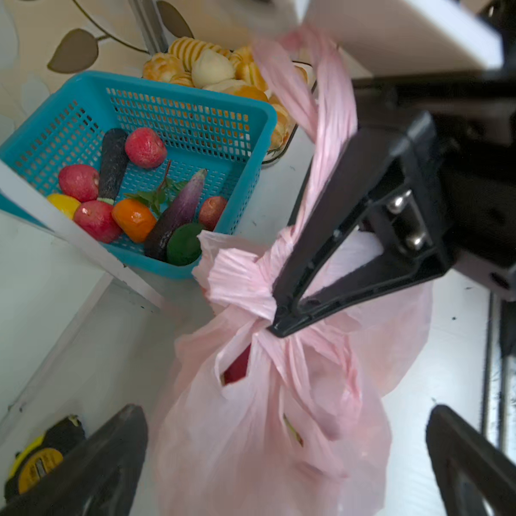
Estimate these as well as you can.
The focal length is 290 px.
If the orange toy fruit at <132, 216> were reflected across the gripper in the camera view, which side of the gripper would it end up on, left or right? -> right
Is the orange toy fruit at <132, 216> closer to the left or right edge of the photo? -> left
